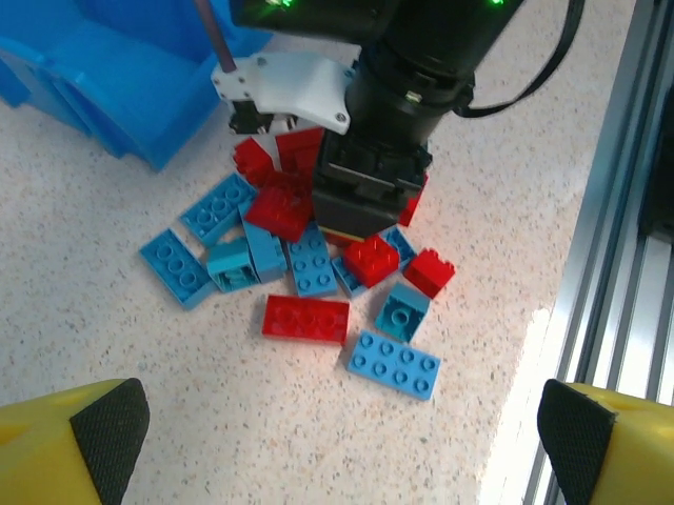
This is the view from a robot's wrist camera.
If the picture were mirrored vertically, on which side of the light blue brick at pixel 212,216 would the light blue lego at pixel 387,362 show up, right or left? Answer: right
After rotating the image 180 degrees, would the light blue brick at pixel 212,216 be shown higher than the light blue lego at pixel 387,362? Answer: no
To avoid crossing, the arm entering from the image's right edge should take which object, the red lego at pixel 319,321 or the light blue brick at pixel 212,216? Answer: the red lego
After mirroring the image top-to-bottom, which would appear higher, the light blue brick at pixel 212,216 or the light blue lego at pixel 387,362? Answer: the light blue lego
